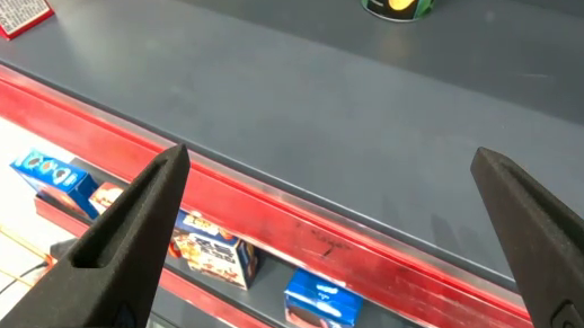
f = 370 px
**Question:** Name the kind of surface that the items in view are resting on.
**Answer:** Dark grey shelves with red edges

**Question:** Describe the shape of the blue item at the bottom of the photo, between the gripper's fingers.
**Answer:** It is a rectangular box.

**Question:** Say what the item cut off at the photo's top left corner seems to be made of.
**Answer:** Probably cardboard

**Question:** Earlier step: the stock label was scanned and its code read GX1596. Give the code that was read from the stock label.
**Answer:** GX1596

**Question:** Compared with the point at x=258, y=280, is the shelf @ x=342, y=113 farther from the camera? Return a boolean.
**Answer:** false

